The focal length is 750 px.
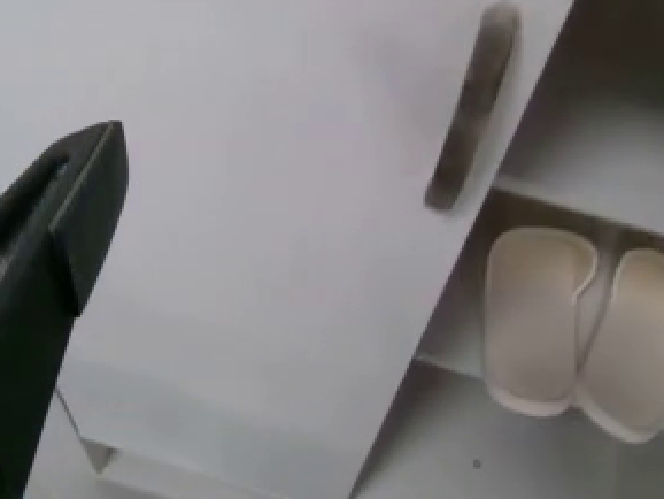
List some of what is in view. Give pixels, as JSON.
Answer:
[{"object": "pale slippers", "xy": [644, 348]}]

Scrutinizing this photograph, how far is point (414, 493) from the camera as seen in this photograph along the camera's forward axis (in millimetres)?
715

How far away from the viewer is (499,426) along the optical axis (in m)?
0.747

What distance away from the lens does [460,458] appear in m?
0.732

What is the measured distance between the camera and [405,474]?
72.3 centimetres
